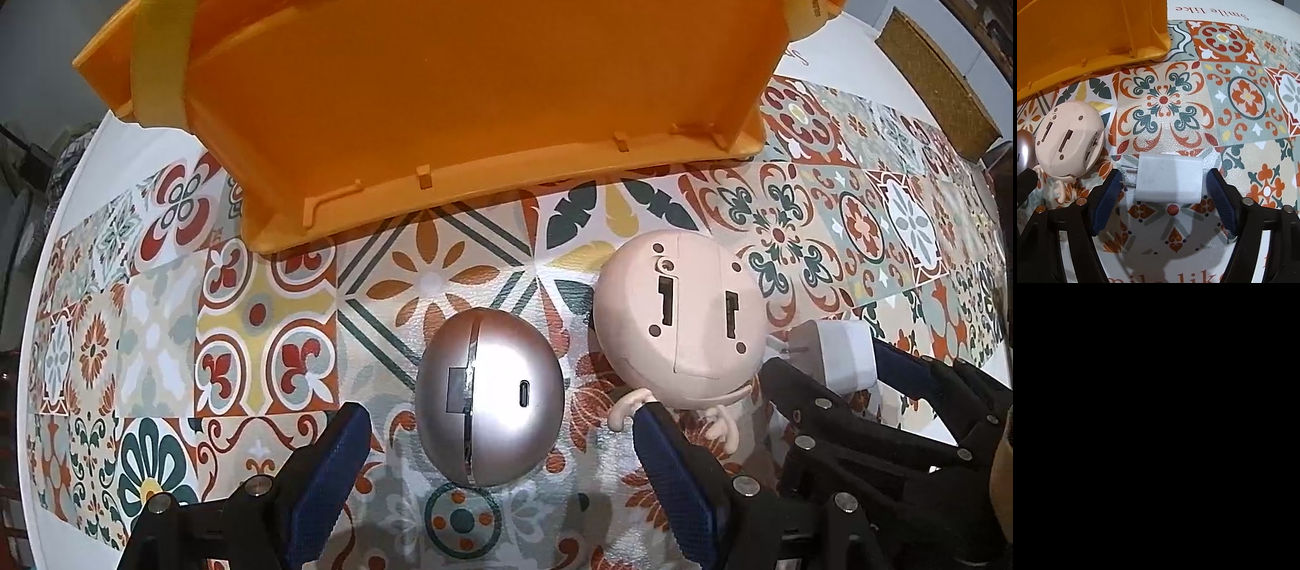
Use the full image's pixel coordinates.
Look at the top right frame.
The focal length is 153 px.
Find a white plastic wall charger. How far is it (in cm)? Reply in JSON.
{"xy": [1169, 179], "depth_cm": 10.1}
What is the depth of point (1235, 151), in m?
0.128
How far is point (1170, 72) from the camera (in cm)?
15.5
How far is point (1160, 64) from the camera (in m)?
0.160
